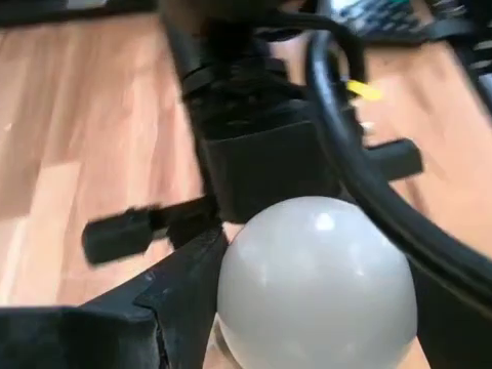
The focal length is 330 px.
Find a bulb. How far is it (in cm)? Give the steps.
Pixel: (317, 296)
Opposite edges: (219, 282), (412, 282)
Span in the image = 412 - 219 = 193 px
Actual span: about 5.2 cm
Depth = focal length * actual span / span in the image = 330 * 5.2 / 193 = 8.9 cm
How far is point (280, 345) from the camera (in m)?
0.083
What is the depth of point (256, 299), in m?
0.084
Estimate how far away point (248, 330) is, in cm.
8.6
